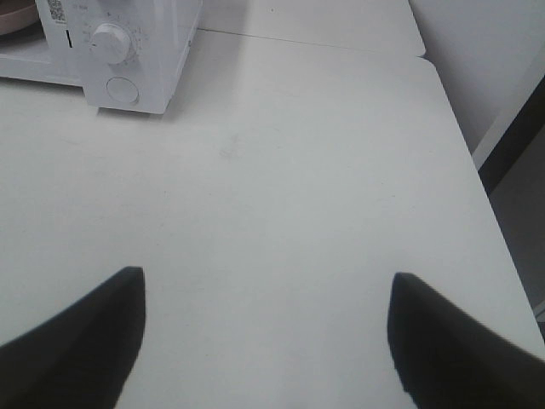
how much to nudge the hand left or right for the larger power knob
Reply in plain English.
15 centimetres left, more or less.
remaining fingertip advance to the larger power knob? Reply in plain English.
36 centimetres more.
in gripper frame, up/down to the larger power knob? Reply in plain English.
Target offset 6 centimetres up.
